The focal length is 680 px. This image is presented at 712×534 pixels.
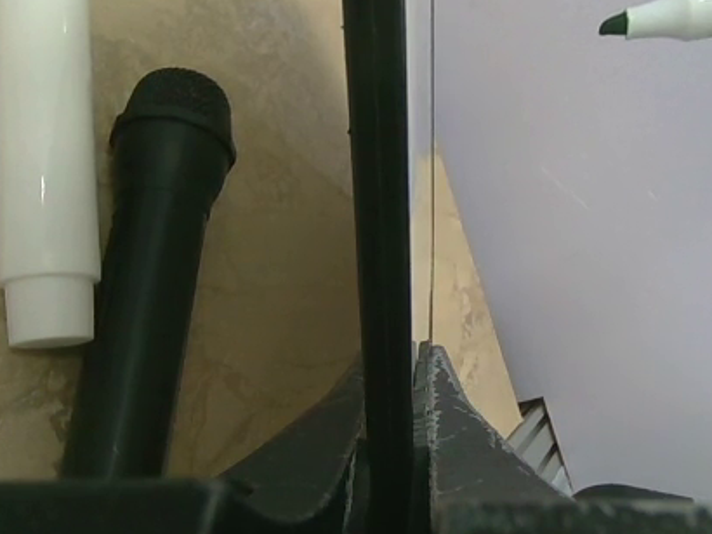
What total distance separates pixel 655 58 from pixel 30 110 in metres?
0.516

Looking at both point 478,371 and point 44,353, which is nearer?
point 44,353

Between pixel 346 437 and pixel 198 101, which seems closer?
pixel 346 437

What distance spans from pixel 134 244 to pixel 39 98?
2.30 inches

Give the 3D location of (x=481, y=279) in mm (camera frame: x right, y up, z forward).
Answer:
(129, -12, 679)

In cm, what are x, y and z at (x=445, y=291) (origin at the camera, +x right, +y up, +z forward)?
(7.5, -2.0, 55.7)

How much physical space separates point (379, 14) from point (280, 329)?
30.5 centimetres

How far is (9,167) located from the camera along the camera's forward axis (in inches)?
9.38

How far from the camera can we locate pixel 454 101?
0.671 meters

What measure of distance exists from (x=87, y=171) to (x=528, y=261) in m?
0.483

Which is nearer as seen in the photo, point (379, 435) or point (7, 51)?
point (379, 435)

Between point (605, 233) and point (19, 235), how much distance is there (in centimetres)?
51.2

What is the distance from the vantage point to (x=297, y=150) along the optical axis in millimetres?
423

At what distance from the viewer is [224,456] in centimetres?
30.3

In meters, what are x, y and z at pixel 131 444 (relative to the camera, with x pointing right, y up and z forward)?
(-0.073, -0.058, 0.235)

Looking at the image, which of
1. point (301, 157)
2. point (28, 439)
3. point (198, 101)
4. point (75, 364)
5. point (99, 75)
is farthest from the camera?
point (301, 157)

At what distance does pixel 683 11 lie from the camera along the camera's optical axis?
0.096 meters

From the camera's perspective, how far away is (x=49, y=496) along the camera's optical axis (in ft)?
0.124

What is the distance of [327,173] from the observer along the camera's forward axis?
0.446 m

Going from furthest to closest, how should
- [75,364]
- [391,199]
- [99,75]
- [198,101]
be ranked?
1. [99,75]
2. [198,101]
3. [75,364]
4. [391,199]

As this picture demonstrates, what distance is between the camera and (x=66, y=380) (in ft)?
0.829

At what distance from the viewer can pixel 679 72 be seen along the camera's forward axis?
562 mm

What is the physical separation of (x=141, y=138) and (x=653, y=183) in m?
0.470
